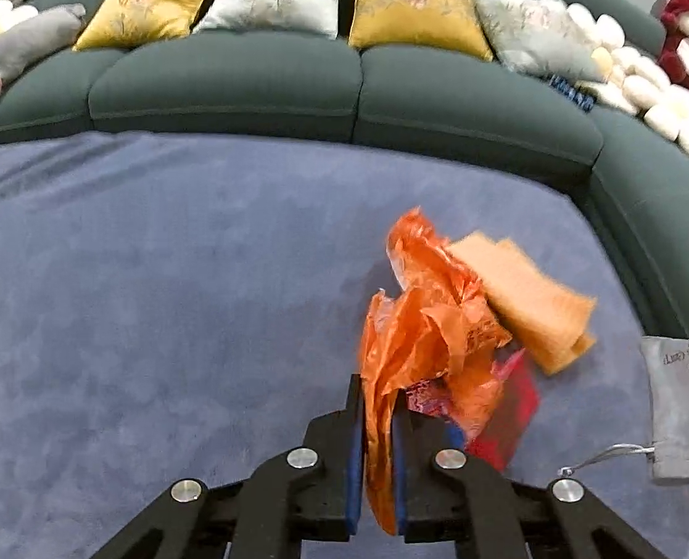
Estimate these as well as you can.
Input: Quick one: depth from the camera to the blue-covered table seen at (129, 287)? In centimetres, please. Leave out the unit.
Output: 28.1
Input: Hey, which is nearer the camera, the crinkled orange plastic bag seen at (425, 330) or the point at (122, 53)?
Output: crinkled orange plastic bag seen at (425, 330)
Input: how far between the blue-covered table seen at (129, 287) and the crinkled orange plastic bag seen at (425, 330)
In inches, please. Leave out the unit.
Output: 10.5
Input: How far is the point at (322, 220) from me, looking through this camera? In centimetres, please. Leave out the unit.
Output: 35.9
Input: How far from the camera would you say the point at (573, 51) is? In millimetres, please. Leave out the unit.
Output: 915
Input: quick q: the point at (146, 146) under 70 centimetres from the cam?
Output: Yep
